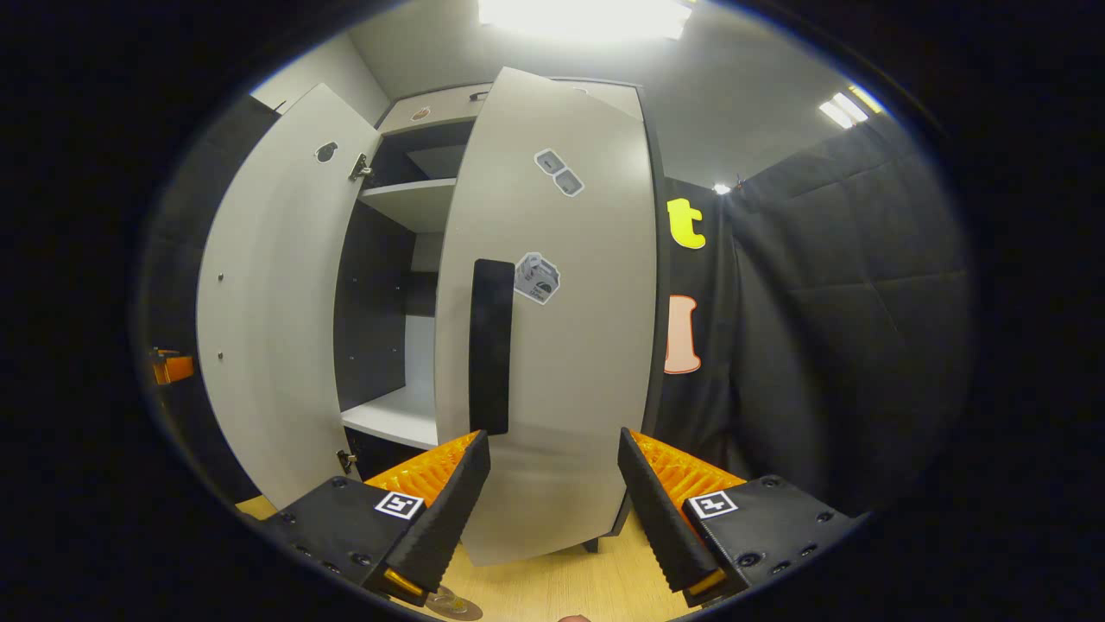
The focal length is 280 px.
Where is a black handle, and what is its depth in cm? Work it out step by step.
Pixel: (490, 345)
Opposite edges: (468, 346), (511, 348)
Size in pixels = √((511 - 468)² + (348 - 346)²) = 43 px
True size ≈ 4.7 cm
Distance from the camera = focal length × true size / size in pixels = 280 × 4.7 / 43 = 30.6 cm
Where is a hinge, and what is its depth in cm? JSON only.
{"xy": [358, 167], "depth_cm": 33.7}
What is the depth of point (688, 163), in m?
1.217
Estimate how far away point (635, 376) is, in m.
0.334
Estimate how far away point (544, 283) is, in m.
0.325
